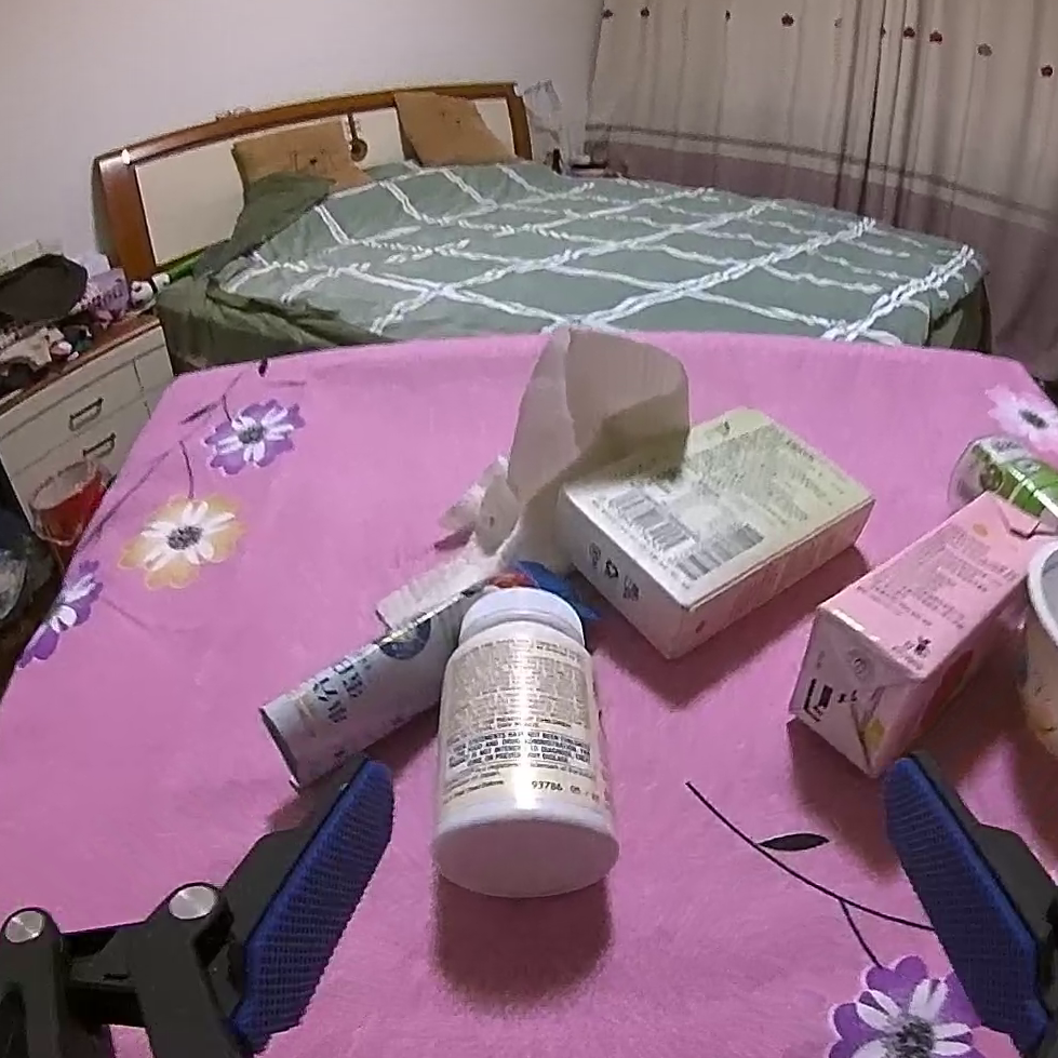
Sliding the crumpled tissue away from the green jar? Push it left or right, as the camera sees it? -> left
To move the view from the white pill bottle near (525, 741) over to the green jar, should the frame pan right or left? -> right
Considering only the crumpled tissue and the white pill bottle near (525, 741), is the crumpled tissue in the foreground or the background? -> the background
If a visual-servo error is the crumpled tissue's pixel position minus the tube's, does the x part of that error point right or left? -> right
If the white pill bottle near (525, 741) and the tube traded places in a tray, with the white pill bottle near (525, 741) moving to where the tube is, which way in the image would the white pill bottle near (525, 741) move, right or left? -> left
In top-left-origin pixel coordinates, is the y of the crumpled tissue minus the y of the tube negative or positive? -> negative
